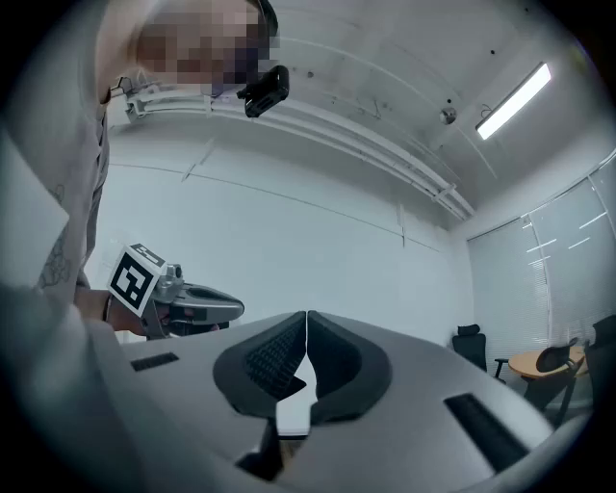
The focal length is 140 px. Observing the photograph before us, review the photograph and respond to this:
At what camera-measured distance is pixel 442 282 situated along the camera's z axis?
1547 millimetres

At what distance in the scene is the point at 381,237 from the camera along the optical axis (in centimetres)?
144.1

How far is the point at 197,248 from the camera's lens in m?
0.909

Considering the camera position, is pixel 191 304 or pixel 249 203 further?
pixel 249 203

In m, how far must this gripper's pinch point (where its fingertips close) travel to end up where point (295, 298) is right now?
0.968

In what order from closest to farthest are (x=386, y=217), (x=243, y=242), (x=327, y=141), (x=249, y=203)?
(x=243, y=242) < (x=249, y=203) < (x=327, y=141) < (x=386, y=217)

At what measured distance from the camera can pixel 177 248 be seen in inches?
33.88

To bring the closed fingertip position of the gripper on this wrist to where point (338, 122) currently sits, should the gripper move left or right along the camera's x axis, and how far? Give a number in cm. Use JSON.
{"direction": "right", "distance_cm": 27.3}

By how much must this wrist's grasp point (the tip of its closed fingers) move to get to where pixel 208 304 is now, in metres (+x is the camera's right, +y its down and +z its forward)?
(-0.128, 0.030, 0.059)

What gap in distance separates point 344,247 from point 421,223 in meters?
1.435

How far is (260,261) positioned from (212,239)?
40.2 centimetres

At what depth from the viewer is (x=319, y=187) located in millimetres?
1392

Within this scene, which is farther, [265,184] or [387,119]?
[387,119]

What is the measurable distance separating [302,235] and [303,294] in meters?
0.463

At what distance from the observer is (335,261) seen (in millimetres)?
1195

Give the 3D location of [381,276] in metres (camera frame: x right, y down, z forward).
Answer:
(0.697, 0.323, 1.284)

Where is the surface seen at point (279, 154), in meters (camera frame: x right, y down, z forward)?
(-0.309, -0.946, 1.398)

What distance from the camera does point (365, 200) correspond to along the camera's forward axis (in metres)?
1.542

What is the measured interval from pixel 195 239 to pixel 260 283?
23.34 inches

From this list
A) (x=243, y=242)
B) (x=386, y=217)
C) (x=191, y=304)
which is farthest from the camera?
(x=386, y=217)

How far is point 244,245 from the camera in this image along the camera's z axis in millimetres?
1023

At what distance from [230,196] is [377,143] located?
144.3cm

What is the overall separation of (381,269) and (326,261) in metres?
0.587

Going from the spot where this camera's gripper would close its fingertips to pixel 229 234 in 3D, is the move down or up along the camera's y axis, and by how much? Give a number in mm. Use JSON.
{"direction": "up", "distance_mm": 117}

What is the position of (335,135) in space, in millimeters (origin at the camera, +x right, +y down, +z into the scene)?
(251, -1008, 1167)

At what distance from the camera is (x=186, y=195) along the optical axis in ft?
3.252

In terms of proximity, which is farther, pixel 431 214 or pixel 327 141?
pixel 431 214
